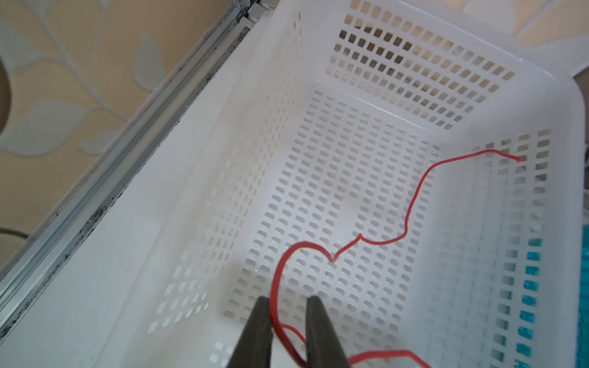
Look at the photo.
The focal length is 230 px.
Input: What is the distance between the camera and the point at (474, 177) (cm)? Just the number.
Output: 24.0
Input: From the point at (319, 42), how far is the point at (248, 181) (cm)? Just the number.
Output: 15.7
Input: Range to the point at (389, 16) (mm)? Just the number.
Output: 211
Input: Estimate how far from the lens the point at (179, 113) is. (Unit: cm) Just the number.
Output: 28.1
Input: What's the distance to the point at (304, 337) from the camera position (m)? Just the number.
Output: 0.221
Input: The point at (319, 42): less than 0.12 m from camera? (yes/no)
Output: No
